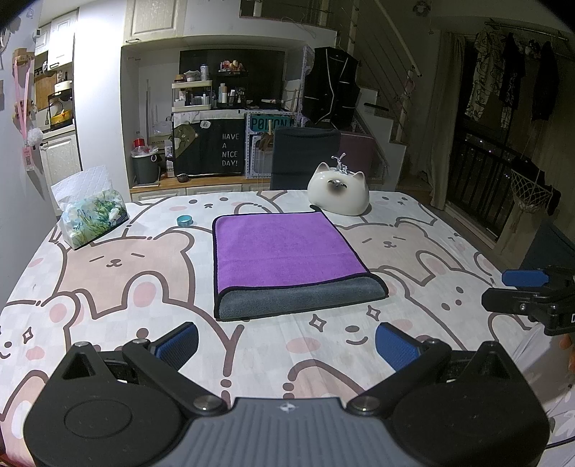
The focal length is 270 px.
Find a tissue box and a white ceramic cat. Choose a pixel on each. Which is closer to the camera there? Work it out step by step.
Tissue box: pixel (92, 208), depth: about 51.3 cm
White ceramic cat: pixel (336, 190), depth: about 68.3 cm
Comparison: 51.3 < 68.3
Closer: tissue box
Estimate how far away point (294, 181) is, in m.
1.441
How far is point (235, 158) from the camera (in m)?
2.158
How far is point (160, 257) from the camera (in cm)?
50.1
